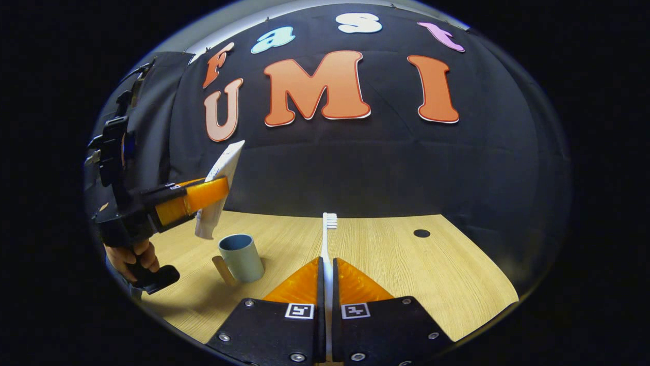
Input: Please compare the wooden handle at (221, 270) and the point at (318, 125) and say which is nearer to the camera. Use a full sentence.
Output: Measured from the camera, the closer of the wooden handle at (221, 270) and the point at (318, 125) is the wooden handle at (221, 270).
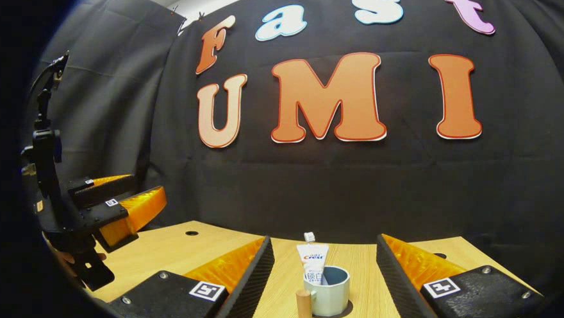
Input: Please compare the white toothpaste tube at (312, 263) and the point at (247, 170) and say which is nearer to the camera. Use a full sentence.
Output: Measured from the camera, the closer of the white toothpaste tube at (312, 263) and the point at (247, 170) is the white toothpaste tube at (312, 263).
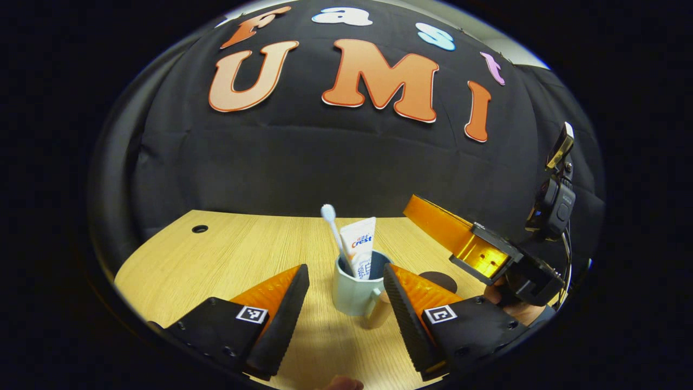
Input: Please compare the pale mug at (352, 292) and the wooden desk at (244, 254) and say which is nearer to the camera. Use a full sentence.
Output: Measured from the camera, the closer of the pale mug at (352, 292) and the wooden desk at (244, 254) is the pale mug.
